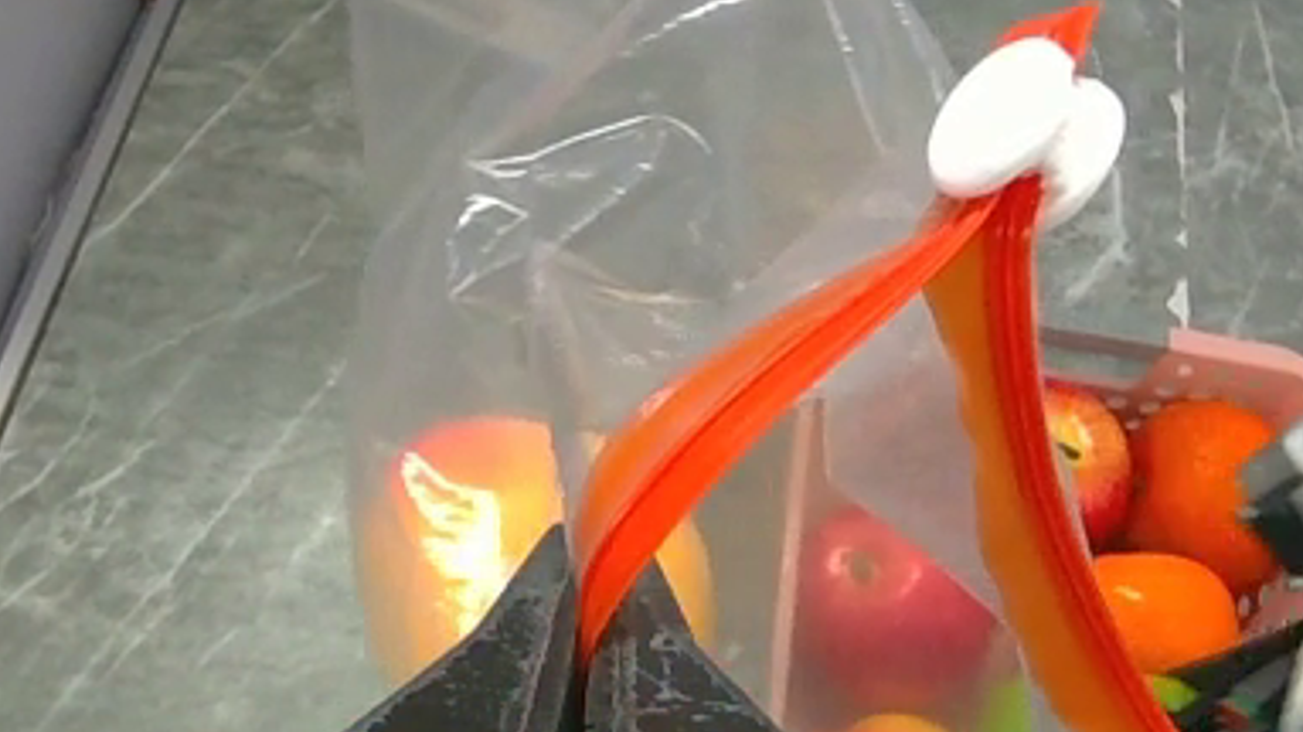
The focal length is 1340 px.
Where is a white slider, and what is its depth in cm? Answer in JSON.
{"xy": [1022, 114], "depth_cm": 11.3}
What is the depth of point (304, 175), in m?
0.614
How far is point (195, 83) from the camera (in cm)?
62.8
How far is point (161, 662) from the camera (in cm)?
51.4
